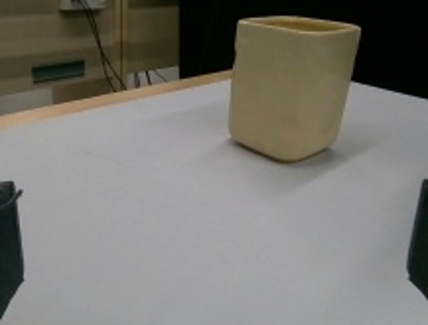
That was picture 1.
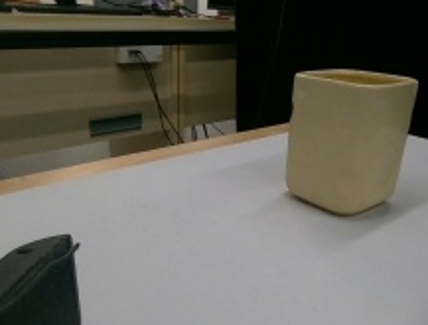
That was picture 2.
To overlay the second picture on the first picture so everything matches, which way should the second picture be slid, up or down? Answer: up
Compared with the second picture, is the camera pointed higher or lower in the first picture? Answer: lower
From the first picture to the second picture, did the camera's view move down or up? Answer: up
